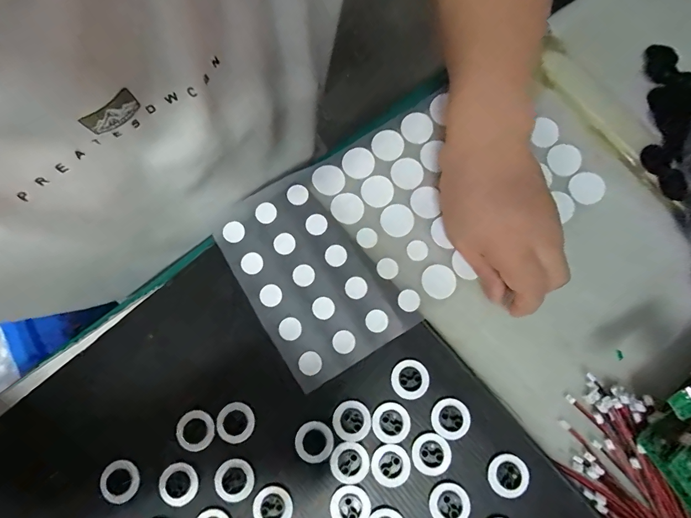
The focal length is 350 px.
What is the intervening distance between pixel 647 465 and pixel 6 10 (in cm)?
45.9

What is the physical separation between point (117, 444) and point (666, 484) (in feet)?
1.326

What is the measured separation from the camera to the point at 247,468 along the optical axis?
259 mm

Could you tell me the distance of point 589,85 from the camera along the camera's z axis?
31.3cm

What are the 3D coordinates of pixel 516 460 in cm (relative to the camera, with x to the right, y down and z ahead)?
(12.5, 14.7, 25.4)

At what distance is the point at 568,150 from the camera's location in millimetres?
303

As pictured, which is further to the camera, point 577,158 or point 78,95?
point 577,158

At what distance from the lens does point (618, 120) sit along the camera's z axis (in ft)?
0.988

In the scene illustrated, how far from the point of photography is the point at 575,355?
0.935ft

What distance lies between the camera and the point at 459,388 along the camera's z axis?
0.872 feet

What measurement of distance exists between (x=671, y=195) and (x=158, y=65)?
411 mm

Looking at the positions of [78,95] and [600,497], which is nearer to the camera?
[78,95]

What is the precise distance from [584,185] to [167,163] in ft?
1.129

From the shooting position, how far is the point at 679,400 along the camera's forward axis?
20.9cm

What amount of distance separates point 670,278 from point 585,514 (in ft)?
0.655

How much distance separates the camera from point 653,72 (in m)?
0.323

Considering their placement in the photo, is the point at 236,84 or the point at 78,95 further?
the point at 236,84

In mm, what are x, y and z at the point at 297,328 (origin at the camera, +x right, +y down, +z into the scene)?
(-38, 55, 276)

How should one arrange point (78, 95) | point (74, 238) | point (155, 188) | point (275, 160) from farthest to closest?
point (275, 160) → point (155, 188) → point (74, 238) → point (78, 95)

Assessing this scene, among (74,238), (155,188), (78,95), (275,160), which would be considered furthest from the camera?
(275,160)

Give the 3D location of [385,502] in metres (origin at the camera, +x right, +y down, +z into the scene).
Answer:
(0.029, 0.176, 0.252)

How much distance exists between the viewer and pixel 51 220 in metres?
0.237

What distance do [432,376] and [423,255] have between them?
0.096 metres
